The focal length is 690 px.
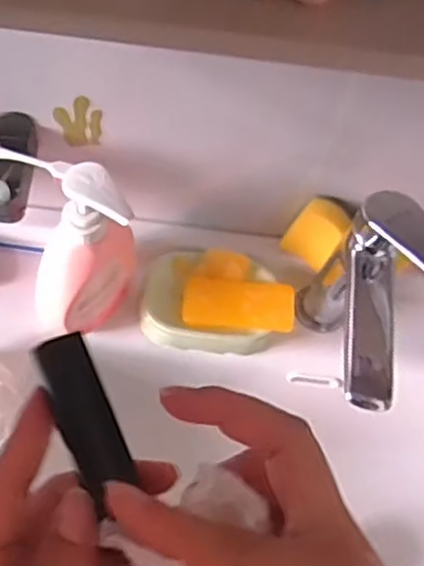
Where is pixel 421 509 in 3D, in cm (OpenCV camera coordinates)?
(22.8, 25.0, 79.5)

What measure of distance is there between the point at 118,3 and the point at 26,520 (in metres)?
0.303

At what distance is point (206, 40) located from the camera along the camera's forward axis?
0.424 metres

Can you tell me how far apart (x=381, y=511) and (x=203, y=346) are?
316 mm

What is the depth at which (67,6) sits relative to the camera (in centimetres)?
41.6

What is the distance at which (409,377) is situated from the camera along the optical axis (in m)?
0.816

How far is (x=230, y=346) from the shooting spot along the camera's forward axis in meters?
0.659

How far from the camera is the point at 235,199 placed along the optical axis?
70.3cm

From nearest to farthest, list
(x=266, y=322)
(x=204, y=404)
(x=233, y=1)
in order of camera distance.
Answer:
(x=204, y=404)
(x=233, y=1)
(x=266, y=322)

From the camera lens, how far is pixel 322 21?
16.72 inches

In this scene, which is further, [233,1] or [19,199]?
[19,199]

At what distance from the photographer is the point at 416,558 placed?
78.3cm

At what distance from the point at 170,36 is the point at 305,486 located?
28.7 cm

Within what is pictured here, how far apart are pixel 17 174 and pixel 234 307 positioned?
9.34 inches

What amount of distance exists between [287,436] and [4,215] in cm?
38.8

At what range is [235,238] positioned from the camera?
718mm

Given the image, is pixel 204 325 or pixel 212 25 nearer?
pixel 212 25

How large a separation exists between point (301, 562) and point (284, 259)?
19.23 inches

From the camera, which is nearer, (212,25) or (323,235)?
(212,25)

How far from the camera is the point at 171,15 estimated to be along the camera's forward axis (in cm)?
41.7

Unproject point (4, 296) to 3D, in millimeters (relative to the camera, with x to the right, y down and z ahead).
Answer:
(-201, 13, 655)

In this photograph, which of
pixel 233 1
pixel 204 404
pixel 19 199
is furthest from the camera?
pixel 19 199

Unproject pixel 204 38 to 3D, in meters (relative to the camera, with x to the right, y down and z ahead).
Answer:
(-0.006, -0.148, 0.424)
